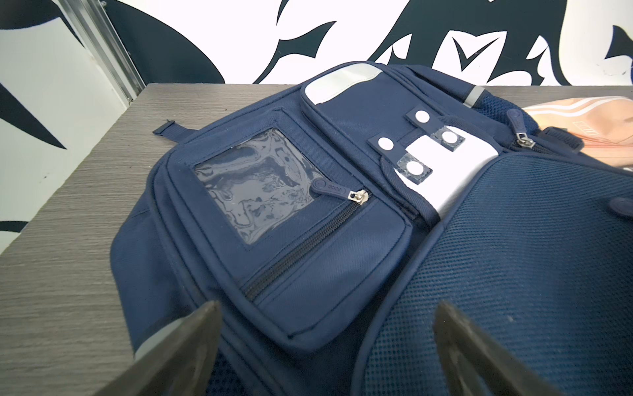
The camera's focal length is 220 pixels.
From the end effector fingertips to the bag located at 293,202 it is 9 cm.
